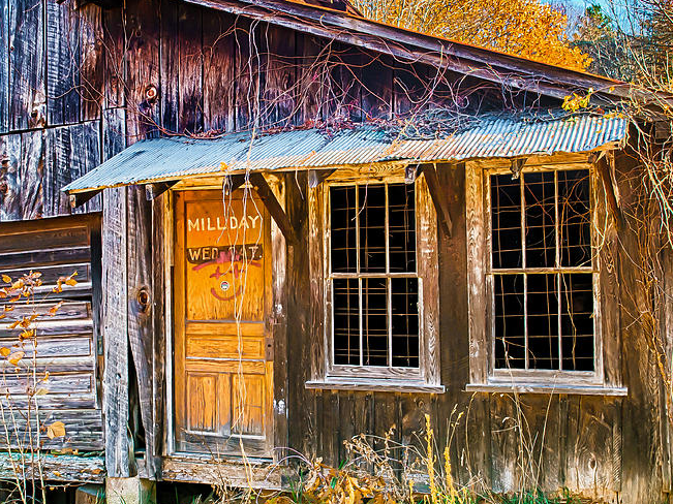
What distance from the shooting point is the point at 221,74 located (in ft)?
22.3

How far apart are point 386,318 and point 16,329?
4.13m

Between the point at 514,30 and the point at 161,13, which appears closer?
the point at 161,13

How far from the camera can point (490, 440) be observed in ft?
19.6

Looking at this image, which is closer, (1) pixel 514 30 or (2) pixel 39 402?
(2) pixel 39 402

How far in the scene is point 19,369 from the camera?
7258 millimetres

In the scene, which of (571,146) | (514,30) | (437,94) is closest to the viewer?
(571,146)

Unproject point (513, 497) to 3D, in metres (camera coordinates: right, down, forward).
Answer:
(1.45, 2.02, 5.82)

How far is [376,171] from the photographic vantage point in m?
6.26

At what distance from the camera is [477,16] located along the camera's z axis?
19.6 m

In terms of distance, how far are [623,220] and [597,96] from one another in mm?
1026

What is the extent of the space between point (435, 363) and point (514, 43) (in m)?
15.6

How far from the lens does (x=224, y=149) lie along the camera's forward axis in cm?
619

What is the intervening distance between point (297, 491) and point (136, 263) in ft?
8.72

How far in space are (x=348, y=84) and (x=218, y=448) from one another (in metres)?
3.67

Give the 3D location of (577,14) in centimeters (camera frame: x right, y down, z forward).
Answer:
(669, -662, 2015)

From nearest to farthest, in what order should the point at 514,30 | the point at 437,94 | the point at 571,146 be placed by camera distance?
the point at 571,146 < the point at 437,94 < the point at 514,30

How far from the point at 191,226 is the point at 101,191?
0.98 metres

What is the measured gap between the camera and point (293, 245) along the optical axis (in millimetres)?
6466

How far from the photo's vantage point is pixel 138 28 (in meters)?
7.07

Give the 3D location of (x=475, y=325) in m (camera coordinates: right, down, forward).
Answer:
(1.18, 0.63, 6.06)

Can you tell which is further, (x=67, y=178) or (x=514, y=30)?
(x=514, y=30)

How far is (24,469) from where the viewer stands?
21.9 feet
